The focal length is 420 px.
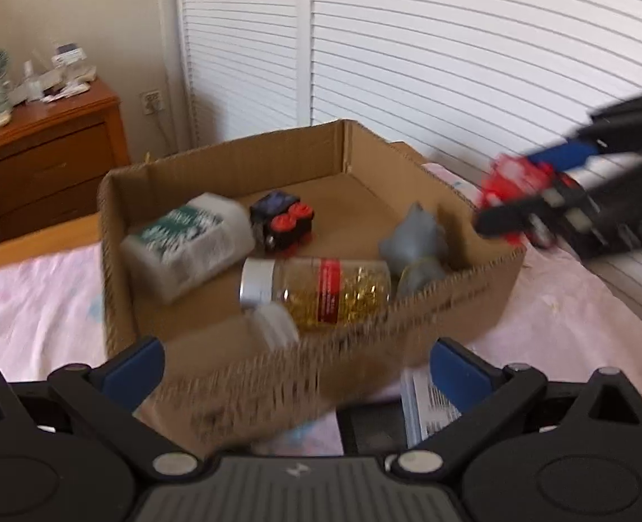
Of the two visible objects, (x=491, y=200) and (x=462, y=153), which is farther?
(x=462, y=153)

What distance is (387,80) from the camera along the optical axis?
0.626 metres

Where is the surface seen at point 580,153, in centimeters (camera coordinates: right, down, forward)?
(13.8, -5.5, 18.5)

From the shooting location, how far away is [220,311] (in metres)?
0.282

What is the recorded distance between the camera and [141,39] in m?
1.192

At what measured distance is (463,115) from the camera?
544 mm

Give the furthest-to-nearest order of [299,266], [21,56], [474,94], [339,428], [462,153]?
[21,56] → [462,153] → [474,94] → [299,266] → [339,428]

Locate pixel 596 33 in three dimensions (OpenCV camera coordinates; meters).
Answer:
(0.313, -0.246, 0.337)

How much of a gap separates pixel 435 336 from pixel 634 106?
0.587 feet

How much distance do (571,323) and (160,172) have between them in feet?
1.230

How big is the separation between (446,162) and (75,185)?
0.922 meters

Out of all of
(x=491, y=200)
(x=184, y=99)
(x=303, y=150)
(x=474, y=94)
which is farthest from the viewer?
(x=184, y=99)

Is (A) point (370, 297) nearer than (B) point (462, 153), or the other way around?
(A) point (370, 297)

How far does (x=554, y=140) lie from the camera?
447 mm

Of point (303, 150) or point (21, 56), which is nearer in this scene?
point (303, 150)

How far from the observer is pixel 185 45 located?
1.247 metres

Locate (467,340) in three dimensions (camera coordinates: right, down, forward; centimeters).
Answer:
(10.1, 5.5, 27.2)

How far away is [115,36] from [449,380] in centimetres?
146.7

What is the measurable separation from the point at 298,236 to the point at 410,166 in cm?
11.0

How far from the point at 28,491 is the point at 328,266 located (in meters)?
0.219

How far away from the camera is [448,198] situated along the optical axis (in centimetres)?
30.3

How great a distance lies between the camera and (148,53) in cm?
123.6

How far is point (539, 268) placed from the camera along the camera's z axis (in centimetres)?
34.0
